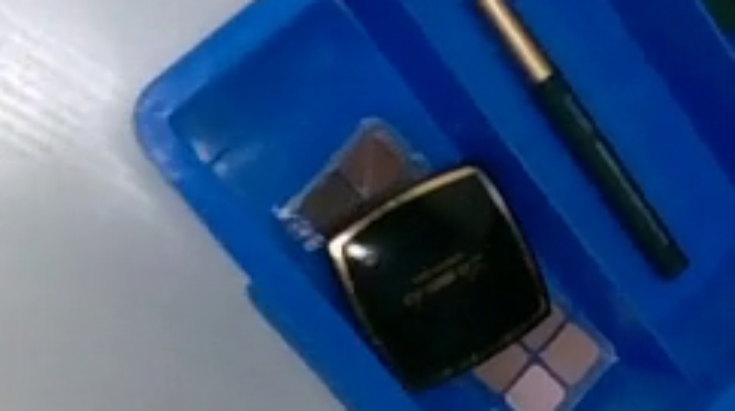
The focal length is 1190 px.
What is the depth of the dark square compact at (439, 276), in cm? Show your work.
True size ≈ 6.5 cm
Edge pixels: (394, 191), (483, 359)
Size in pixels = √((483 − 394)² + (359 − 191)²) = 190 px
Distance = focal length × true size ÷ size in pixels = 1190 × 6.5 ÷ 190 = 40.7 cm
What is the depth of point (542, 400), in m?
0.453
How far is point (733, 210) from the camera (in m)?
0.479
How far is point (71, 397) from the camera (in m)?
0.401
